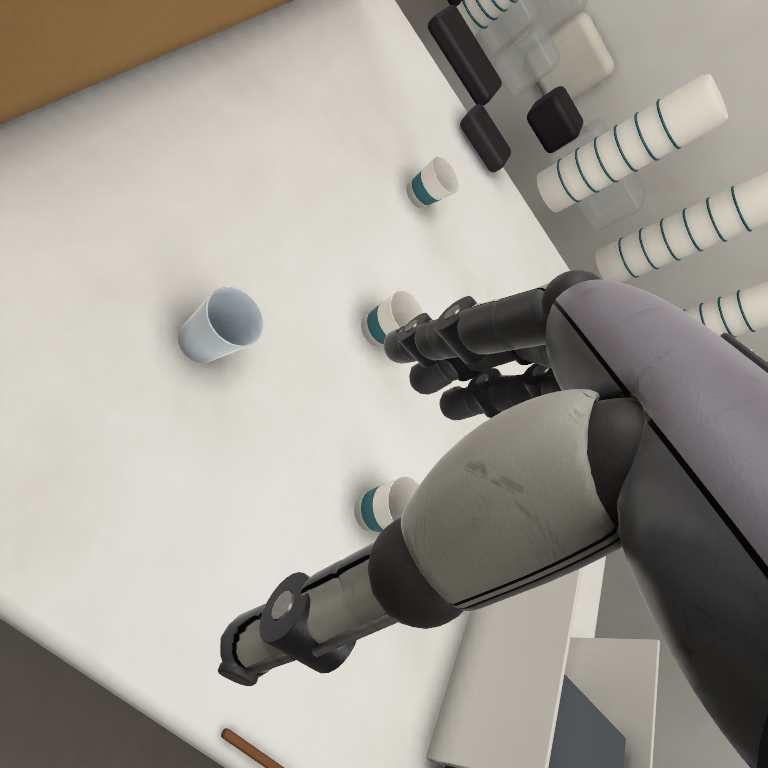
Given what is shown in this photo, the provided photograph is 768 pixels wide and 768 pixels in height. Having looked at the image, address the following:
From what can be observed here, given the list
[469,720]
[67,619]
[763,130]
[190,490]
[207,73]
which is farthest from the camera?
[763,130]

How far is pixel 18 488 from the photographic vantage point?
493 millimetres

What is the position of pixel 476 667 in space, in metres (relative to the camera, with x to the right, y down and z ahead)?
(0.125, 0.384, 0.767)

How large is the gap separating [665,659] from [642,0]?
2.12m

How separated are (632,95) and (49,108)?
155.6 cm

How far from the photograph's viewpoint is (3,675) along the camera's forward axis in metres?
1.03

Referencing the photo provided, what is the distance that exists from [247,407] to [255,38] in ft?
1.95

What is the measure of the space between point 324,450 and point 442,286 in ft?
1.45

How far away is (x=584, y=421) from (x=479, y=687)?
776mm

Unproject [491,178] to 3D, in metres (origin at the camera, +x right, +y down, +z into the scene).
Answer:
(0.248, -0.474, 1.308)

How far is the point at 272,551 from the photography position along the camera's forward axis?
64.8 cm

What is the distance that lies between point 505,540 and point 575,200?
1.54 m

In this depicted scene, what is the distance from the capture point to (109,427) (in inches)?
22.07

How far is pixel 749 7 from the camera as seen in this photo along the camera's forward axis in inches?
54.97

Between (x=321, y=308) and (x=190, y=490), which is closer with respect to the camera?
(x=190, y=490)

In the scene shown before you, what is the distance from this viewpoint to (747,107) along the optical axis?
1.53m

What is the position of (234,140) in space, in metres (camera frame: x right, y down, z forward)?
(-0.207, -0.336, 0.783)

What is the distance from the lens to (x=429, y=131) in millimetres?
1168

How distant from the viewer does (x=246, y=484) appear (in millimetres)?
648

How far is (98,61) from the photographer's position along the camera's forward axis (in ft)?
1.98

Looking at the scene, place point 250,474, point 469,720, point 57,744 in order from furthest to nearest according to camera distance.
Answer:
point 57,744, point 469,720, point 250,474

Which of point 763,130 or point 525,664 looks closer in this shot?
point 525,664

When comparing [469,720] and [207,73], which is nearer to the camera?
[469,720]
